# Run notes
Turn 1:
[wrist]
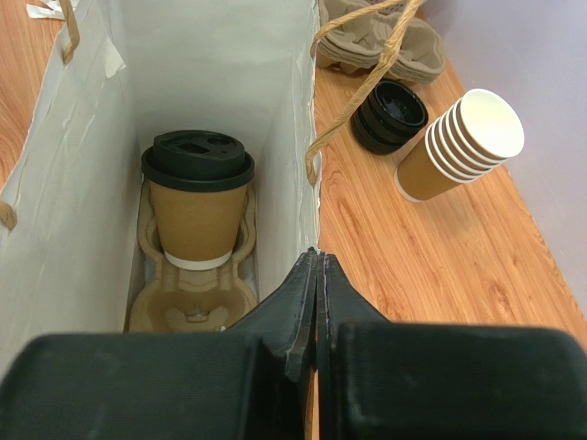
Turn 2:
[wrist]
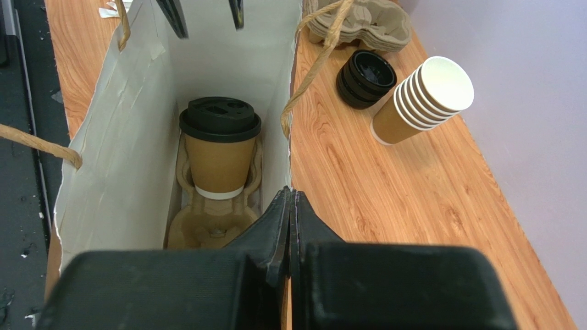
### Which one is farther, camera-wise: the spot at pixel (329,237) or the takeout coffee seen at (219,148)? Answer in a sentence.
Between the spot at pixel (329,237) and the takeout coffee seen at (219,148), the greater distance from the camera belongs to the takeout coffee seen at (219,148).

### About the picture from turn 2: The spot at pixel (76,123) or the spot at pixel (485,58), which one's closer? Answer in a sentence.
In the depth comparison of the spot at pixel (485,58) and the spot at pixel (76,123), the closer one is the spot at pixel (76,123).

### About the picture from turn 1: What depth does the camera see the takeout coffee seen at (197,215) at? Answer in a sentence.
Along the camera's viewing axis, the takeout coffee seen at (197,215) is 0.31m out.

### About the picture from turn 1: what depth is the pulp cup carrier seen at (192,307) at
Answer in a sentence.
The distance from the camera to the pulp cup carrier seen at (192,307) is 0.35m.

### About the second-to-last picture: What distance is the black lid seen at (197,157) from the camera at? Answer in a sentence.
The camera sees the black lid seen at (197,157) at a depth of 0.29m.

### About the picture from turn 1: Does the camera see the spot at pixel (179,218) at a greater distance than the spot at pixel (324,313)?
Yes

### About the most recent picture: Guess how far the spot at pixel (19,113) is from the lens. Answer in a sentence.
From where the picture was taken, the spot at pixel (19,113) is about 0.37m away.

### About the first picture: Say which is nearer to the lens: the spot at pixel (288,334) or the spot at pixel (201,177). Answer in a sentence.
Of the two, the spot at pixel (288,334) and the spot at pixel (201,177), the one nearest the camera is the spot at pixel (288,334).

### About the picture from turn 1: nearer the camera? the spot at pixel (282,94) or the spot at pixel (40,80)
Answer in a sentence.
In the depth comparison of the spot at pixel (282,94) and the spot at pixel (40,80), the closer one is the spot at pixel (282,94).

